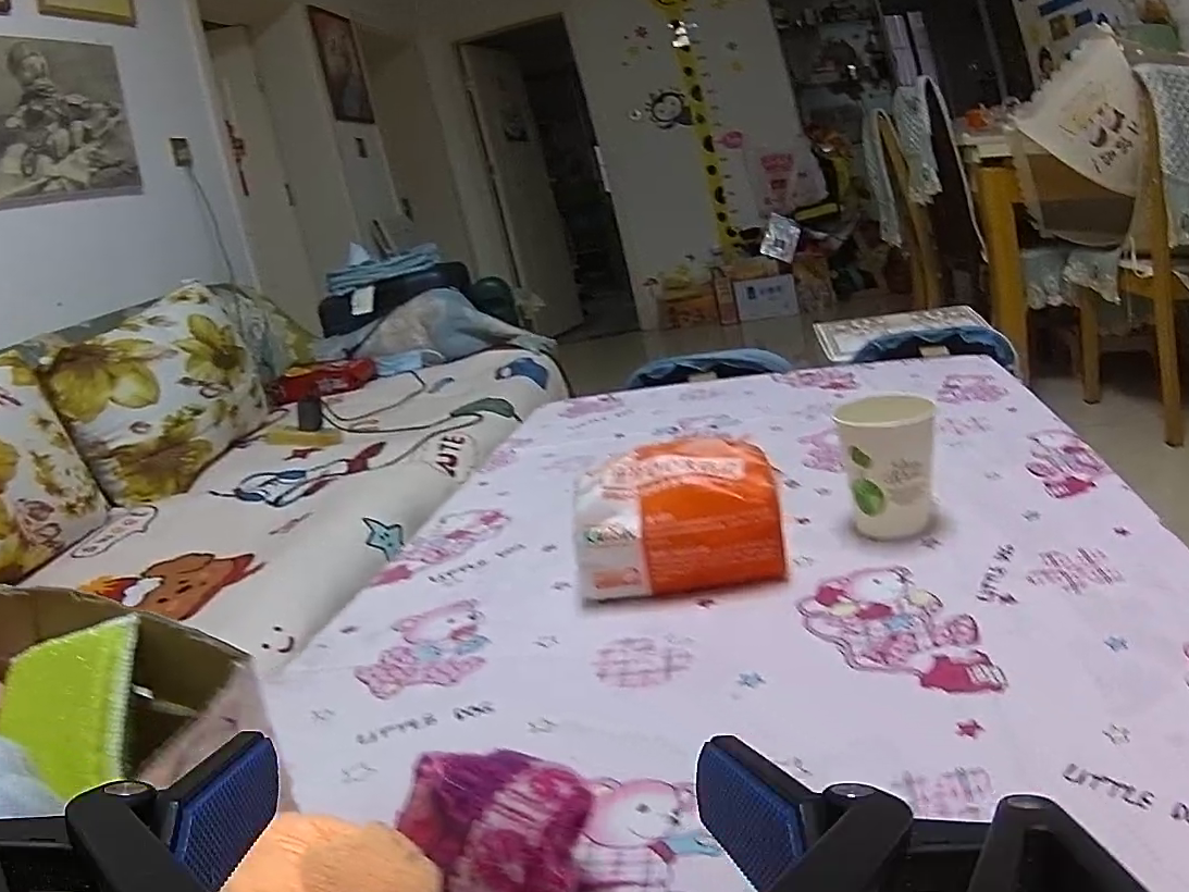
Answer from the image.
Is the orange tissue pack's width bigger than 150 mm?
No
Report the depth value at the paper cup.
~378 mm
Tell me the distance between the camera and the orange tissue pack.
~397 mm
